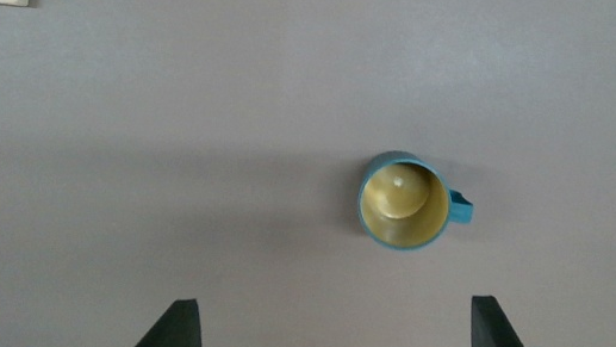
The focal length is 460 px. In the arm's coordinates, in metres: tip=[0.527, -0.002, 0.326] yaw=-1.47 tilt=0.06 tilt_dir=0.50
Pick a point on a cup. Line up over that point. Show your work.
Cup: at (406, 204)
Going straight down, the gripper lands at: (360, 177)
Gap right in the picture ~ 0.049 m
Gap up in the picture ~ -0.033 m
Picture right, in the arm's axes = (cos(yaw), sin(yaw)) = (cos(-1.47), sin(-1.47)) = (0.101, -0.995)
Picture up, in the arm's axes = (-sin(yaw), cos(yaw)) = (0.995, 0.101)
Move = gap right * picture right + gap up * picture up = 0.049 * (0.101, -0.995) + (-0.033) * (0.995, 0.101) = (-0.028, -0.052) m
Goal = tip + move = (0.527, -0.002) + (-0.028, -0.052) = (0.499, -0.054) m
Length of the move = sqrt((-0.028)**2 + (-0.052)**2) = 0.059 m
Lined up before the move (within 0.02 m)? 0.059 >= 0.02, so no
